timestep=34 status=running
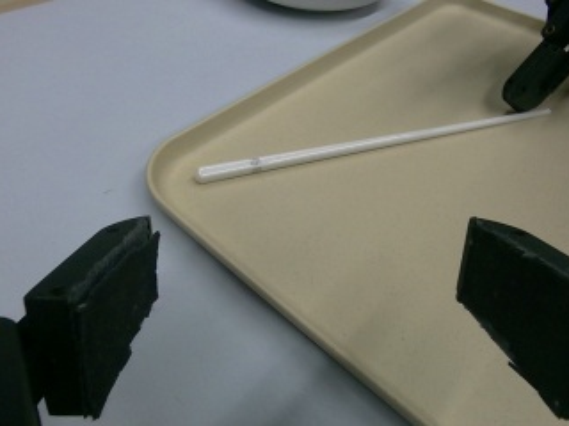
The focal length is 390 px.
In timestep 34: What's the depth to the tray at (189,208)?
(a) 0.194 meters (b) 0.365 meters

(a)

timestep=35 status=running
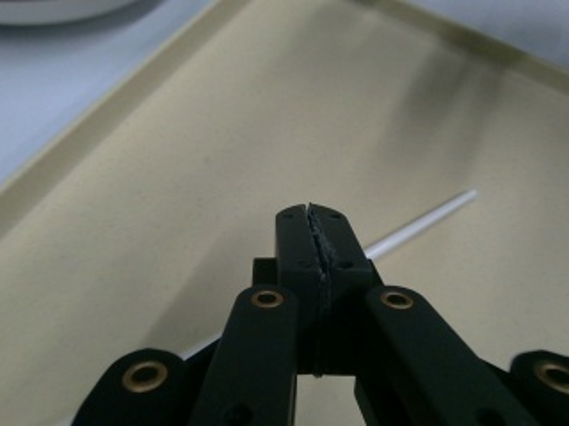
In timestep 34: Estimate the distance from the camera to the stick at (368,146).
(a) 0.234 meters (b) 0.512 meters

(a)

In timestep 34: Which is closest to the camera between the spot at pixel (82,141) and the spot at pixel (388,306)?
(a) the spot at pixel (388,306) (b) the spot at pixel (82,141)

(a)

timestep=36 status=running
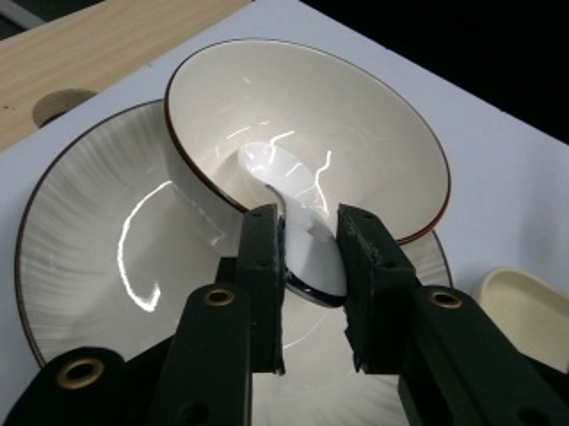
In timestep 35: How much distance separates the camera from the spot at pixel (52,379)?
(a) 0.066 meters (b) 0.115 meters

(b)

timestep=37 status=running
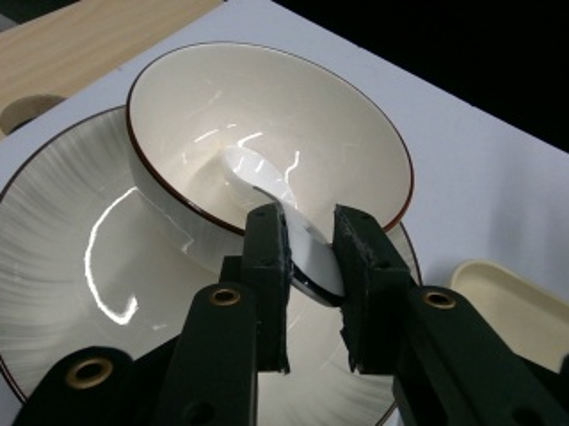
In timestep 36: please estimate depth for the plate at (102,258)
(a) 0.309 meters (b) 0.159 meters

(b)

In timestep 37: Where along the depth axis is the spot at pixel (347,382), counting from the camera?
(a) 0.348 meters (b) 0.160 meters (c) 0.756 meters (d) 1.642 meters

(b)

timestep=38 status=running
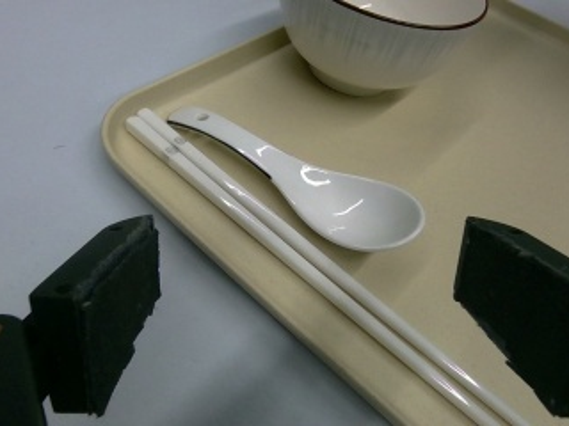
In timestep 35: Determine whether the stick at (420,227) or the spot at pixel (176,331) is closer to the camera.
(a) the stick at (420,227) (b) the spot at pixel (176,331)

(b)

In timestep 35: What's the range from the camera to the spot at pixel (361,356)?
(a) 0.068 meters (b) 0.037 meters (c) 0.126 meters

(a)

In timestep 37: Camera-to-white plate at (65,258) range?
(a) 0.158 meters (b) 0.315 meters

(a)

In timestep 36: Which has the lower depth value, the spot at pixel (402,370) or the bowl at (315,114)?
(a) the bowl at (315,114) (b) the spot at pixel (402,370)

(b)

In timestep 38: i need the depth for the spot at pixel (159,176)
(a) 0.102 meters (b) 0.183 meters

(b)

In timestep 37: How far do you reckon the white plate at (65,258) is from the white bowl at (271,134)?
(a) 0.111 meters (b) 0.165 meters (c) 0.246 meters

(a)

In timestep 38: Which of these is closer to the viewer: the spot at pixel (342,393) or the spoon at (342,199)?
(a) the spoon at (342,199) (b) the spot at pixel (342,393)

(b)

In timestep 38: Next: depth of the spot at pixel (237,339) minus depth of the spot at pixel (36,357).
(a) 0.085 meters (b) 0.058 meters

(a)

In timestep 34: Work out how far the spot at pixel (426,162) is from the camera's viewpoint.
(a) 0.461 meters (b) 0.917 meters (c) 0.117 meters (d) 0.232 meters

(d)

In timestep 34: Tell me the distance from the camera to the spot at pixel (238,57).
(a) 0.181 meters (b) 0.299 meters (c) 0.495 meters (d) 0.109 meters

(b)

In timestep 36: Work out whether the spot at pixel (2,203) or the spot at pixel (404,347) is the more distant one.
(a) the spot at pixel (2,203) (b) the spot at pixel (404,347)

(a)

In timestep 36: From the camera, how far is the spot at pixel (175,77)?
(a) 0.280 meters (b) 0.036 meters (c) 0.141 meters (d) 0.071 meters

(c)

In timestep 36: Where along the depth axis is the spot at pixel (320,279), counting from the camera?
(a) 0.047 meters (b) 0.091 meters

(b)

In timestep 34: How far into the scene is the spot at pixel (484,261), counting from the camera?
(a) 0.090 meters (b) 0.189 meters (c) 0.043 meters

(a)

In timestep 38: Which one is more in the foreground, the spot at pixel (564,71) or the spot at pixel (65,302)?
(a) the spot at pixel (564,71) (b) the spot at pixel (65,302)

(b)

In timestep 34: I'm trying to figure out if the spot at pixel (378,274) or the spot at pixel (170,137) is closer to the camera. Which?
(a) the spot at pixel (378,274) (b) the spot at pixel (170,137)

(a)

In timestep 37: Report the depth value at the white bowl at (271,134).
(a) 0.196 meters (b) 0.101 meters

(a)

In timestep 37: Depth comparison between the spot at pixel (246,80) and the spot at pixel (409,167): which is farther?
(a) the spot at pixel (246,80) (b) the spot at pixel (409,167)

(a)

